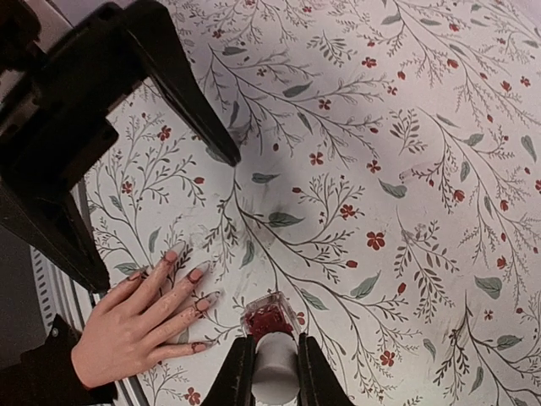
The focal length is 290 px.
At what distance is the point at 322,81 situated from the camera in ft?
0.96

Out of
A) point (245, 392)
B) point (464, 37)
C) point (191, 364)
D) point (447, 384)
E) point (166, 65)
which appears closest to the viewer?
point (245, 392)

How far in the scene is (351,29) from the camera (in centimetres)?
30.6

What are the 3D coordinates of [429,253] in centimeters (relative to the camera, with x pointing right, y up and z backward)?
(13.8, -4.6, -22.3)

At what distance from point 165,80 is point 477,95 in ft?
1.04

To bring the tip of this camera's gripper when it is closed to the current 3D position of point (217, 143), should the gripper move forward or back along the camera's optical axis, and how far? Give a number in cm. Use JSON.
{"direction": "forward", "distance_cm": 2.0}

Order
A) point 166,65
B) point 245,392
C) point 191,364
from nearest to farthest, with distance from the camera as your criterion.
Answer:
point 245,392
point 166,65
point 191,364

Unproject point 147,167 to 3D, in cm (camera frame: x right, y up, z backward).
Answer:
(-14.1, 3.8, -30.7)

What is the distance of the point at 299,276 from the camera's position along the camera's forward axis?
0.24 meters

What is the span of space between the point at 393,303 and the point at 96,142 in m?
0.25

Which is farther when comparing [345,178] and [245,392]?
[345,178]

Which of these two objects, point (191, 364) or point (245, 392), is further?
point (191, 364)

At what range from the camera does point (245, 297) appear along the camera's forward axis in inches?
9.70

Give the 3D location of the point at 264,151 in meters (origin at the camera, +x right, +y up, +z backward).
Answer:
(-0.007, 0.048, -0.281)

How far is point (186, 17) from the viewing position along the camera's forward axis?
377 millimetres

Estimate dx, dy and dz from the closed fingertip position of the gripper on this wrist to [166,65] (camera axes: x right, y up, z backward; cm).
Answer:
(-4.5, 10.8, -1.1)

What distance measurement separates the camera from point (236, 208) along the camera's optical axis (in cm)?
27.1

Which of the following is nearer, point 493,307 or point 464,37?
point 493,307

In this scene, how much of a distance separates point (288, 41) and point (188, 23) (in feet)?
0.57

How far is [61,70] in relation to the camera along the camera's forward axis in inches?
3.68

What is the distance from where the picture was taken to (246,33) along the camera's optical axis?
0.34 meters

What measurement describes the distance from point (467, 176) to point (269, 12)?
32.5 centimetres

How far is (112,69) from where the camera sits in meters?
0.11

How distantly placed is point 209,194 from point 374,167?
0.529ft

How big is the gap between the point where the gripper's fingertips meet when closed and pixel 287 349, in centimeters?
0.6

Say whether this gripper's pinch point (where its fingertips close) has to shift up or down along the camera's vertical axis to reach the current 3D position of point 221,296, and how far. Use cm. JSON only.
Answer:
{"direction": "down", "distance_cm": 3.5}

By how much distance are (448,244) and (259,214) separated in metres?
0.17
